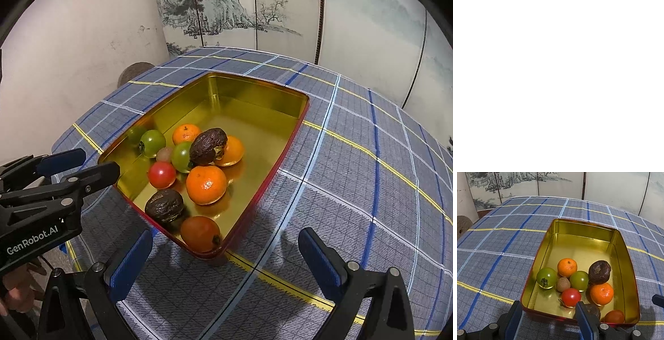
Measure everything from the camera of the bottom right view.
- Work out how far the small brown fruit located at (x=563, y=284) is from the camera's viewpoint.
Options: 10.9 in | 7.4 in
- 7.4 in
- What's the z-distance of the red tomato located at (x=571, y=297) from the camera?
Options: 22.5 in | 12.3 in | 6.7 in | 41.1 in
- 6.7 in
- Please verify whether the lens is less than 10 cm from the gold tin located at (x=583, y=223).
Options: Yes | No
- No
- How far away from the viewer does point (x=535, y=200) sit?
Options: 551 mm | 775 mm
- 551 mm
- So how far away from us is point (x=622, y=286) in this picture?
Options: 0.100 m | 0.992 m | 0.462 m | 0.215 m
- 0.215 m
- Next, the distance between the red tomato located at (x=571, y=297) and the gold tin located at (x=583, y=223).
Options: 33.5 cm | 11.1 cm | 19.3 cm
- 19.3 cm
